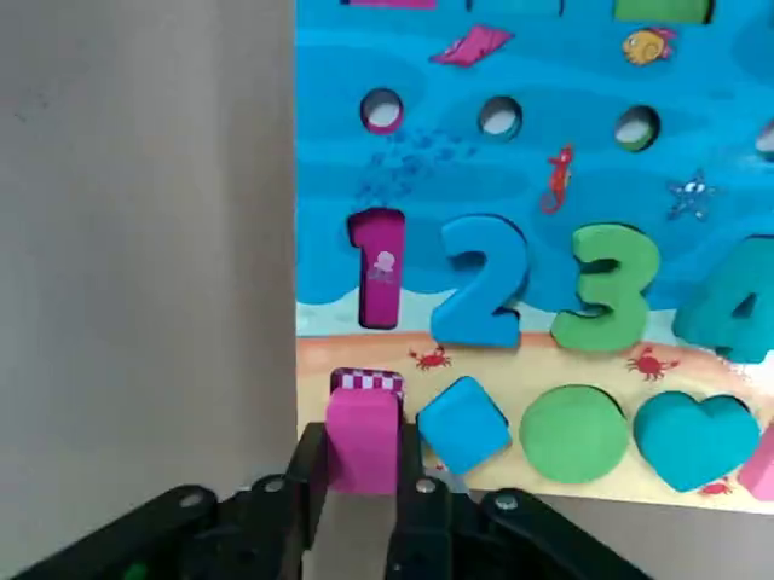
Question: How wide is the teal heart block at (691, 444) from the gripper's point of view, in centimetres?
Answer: Maybe 3.3 centimeters.

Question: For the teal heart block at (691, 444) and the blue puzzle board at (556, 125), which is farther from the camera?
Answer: That's the teal heart block.

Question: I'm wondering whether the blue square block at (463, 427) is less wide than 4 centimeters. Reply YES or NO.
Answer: YES.

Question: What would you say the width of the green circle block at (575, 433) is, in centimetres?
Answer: Probably around 3.3 centimeters.

